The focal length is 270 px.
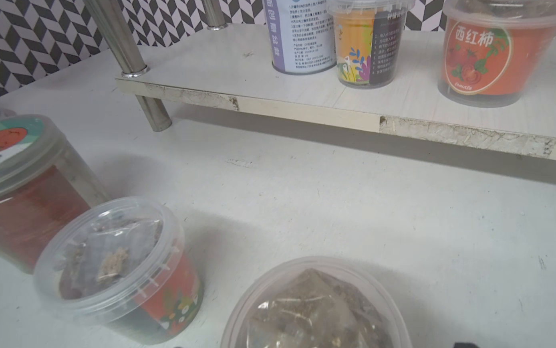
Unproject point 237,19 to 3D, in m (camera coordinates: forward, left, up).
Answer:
(0.525, 0.068, 0.259)

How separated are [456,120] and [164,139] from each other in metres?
0.31

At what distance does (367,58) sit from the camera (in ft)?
0.72

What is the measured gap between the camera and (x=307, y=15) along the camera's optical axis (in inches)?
9.69

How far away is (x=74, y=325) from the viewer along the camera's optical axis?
0.619ft

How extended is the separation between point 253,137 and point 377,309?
240mm

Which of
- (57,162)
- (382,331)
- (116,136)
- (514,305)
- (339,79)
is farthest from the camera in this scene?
(116,136)

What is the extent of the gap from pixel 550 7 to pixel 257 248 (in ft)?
0.79

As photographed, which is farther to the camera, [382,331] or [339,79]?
[339,79]

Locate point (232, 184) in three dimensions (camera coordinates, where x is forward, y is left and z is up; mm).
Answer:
(267, 42, -11)

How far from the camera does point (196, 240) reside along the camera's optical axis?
8.81 inches

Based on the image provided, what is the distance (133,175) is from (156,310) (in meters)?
0.18

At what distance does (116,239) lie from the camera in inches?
6.10

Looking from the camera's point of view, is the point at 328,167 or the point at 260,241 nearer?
the point at 260,241

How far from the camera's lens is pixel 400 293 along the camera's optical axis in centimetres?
16.6

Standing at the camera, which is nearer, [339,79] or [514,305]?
[514,305]

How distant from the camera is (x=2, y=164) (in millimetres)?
181

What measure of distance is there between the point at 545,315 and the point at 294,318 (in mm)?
163

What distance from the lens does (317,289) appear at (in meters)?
0.12

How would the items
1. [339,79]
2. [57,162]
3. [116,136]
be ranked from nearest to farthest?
[57,162], [339,79], [116,136]

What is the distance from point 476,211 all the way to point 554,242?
5.3cm

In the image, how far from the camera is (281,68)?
0.28 metres

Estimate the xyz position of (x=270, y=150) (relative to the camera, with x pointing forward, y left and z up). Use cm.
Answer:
(29.5, 0.5, 2.2)
